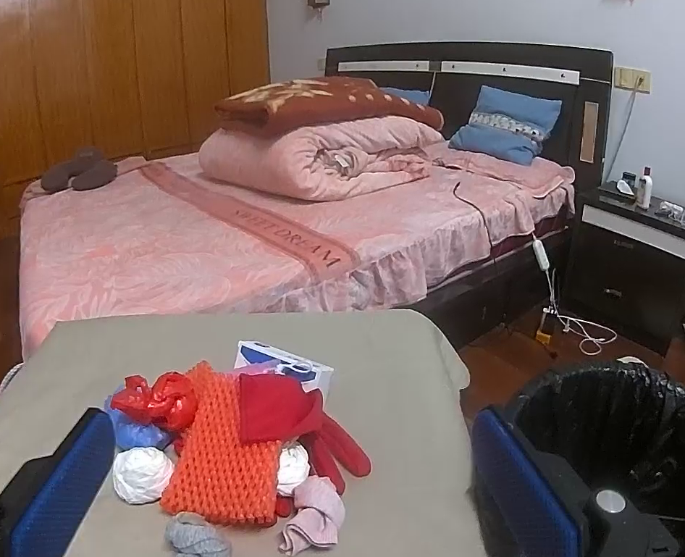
**What's the distance to pixel (88,307) from the camera position (inches)? A rough figure will do.**
approximately 30 inches

**How much more remote from the camera is pixel (207,83) than pixel (34,412) (inches)? A rough figure will do.**
approximately 108 inches

**How far from the camera would you say pixel (43,135) is (inches)? A rough figure will do.**
approximately 98 inches

**Between pixel (350,294) and pixel (373,378), which is further from where the shot was taken?**
pixel (350,294)

